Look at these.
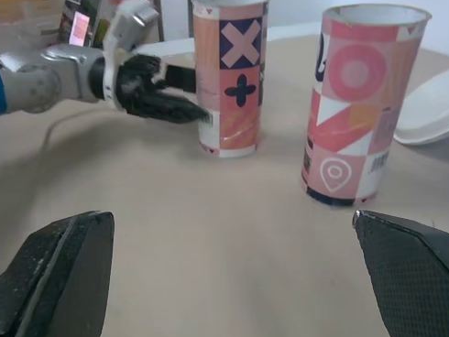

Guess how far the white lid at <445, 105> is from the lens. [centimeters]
~36.3 cm
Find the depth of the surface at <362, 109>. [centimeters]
~25.9 cm
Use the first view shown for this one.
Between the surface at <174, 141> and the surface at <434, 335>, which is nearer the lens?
the surface at <434, 335>
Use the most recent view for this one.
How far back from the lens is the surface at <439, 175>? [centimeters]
~34.0 cm
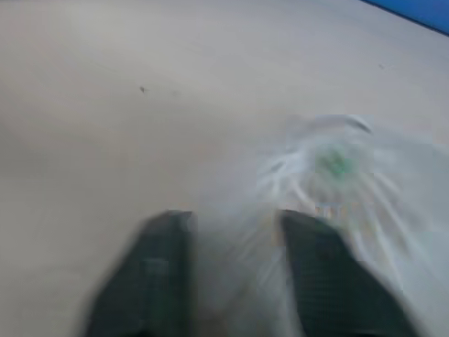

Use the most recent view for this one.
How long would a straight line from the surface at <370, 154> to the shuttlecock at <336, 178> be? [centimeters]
~1.9 cm
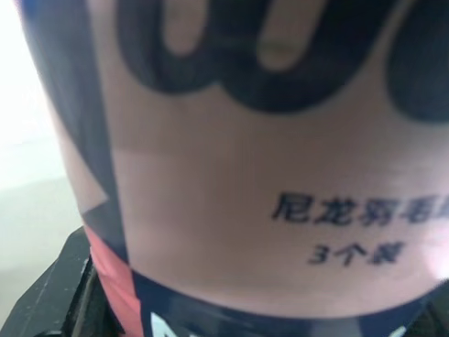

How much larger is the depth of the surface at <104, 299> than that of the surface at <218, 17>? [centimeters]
~2.6 cm
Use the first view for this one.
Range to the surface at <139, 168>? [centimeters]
~35.6 cm
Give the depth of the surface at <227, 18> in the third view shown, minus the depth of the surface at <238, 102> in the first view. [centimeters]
-30.7 cm
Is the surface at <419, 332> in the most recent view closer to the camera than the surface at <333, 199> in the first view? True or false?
true
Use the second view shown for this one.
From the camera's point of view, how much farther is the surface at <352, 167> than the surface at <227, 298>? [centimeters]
~4.1 cm
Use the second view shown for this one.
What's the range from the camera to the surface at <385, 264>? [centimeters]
~10.0 cm
